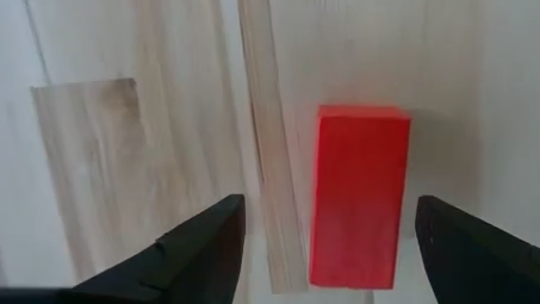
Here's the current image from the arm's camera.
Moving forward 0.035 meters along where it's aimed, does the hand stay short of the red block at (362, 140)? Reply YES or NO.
NO
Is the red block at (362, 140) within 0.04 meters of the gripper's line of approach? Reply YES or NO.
YES
